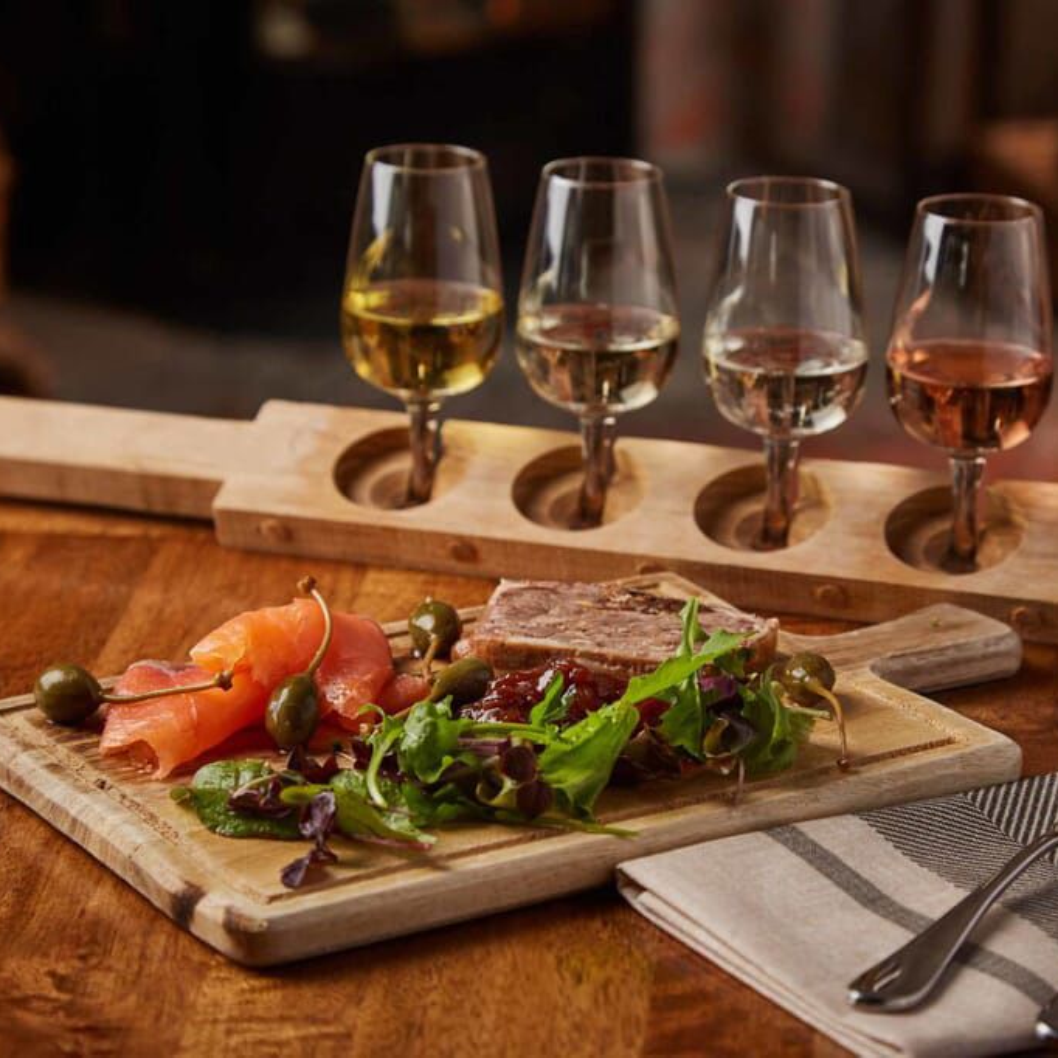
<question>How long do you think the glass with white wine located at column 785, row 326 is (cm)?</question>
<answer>14.5 cm</answer>
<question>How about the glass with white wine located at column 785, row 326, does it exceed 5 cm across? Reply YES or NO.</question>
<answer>YES</answer>
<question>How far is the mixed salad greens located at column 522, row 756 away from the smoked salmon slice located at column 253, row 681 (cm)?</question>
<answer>12.2 cm</answer>
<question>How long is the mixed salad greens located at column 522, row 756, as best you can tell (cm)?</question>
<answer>21.1 cm</answer>
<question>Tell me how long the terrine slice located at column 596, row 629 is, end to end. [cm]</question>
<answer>11.1 cm</answer>
